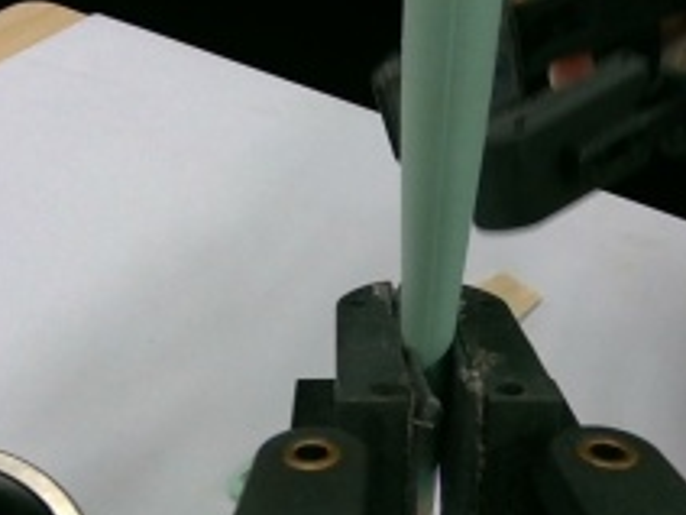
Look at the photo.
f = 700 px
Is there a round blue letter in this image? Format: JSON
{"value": false}
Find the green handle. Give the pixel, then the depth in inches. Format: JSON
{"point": [451, 98], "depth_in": 3}
